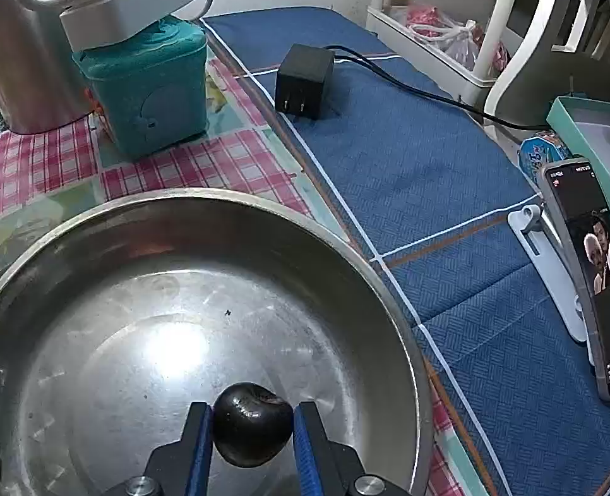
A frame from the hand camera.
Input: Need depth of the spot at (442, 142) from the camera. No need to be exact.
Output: 32 cm
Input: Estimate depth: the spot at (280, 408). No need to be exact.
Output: 11 cm
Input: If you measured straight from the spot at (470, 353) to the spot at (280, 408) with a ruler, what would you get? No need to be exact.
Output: 14 cm
